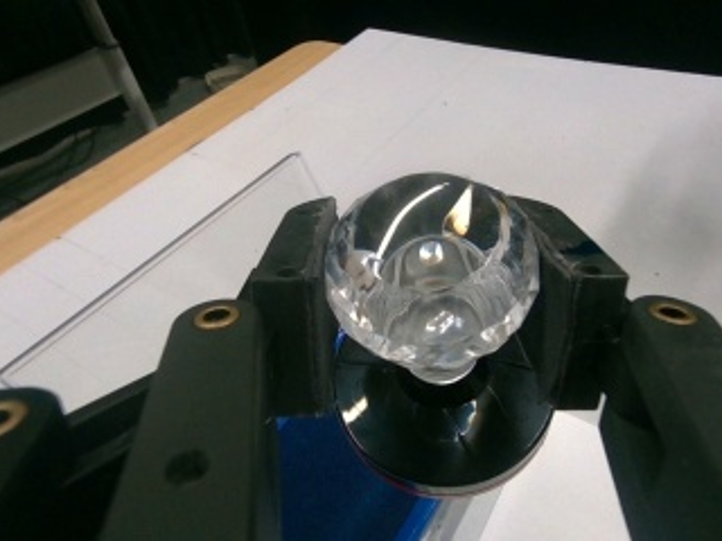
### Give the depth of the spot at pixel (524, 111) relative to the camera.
401 mm

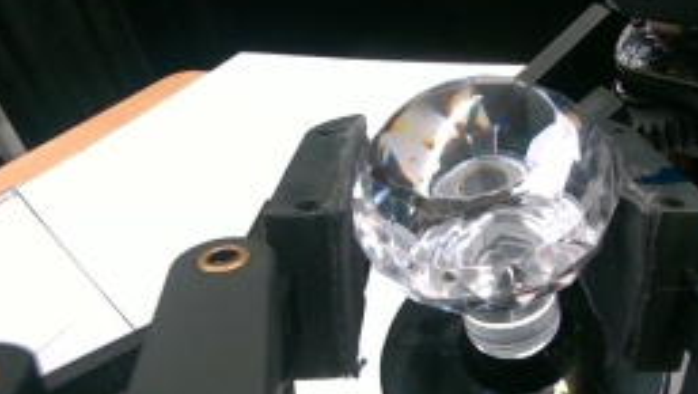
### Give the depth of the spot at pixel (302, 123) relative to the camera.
459 mm

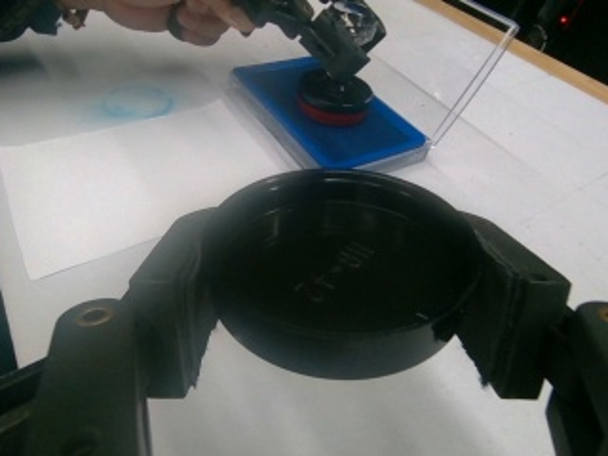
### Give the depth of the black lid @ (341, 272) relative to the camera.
103 mm

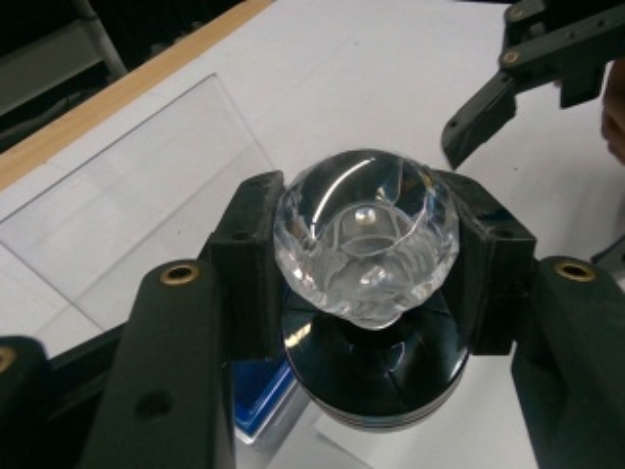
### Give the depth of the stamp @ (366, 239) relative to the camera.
83 mm

